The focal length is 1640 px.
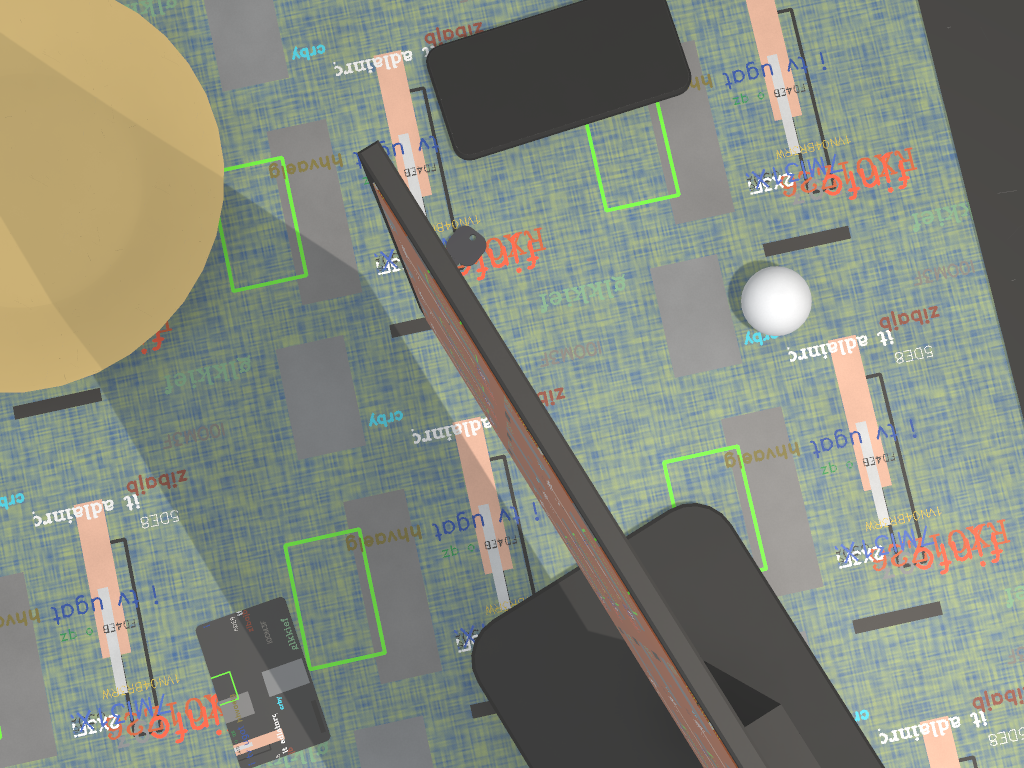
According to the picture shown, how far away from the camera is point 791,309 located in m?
0.916

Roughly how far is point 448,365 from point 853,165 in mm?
266

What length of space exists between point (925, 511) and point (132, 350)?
46.3 cm

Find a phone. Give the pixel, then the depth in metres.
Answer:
[556,73], 0.961 metres

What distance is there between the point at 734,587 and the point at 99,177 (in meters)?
0.439

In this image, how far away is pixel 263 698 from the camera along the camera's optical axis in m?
0.931

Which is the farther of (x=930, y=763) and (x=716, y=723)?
(x=930, y=763)

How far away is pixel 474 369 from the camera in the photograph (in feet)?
2.071

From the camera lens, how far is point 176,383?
0.951m

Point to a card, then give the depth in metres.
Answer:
(262,683), 0.932 metres

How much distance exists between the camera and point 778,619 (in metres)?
0.925

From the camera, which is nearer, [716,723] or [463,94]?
[716,723]

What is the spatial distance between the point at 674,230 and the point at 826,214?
3.53 inches

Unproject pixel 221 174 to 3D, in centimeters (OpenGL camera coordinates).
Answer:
(-16.7, 12.0, -94.0)

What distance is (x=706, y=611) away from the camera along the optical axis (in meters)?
0.926

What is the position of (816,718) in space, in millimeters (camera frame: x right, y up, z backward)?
(171, -188, -920)

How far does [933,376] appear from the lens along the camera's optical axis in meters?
0.950

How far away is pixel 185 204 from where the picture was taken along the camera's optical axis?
94.7 centimetres
